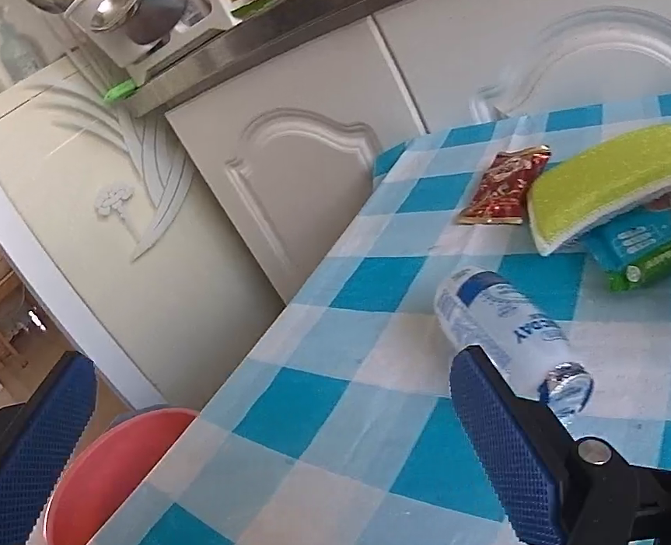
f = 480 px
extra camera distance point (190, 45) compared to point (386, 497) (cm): 36.8
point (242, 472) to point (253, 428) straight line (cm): 3.1
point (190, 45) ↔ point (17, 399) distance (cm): 215.2
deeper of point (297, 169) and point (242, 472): point (297, 169)
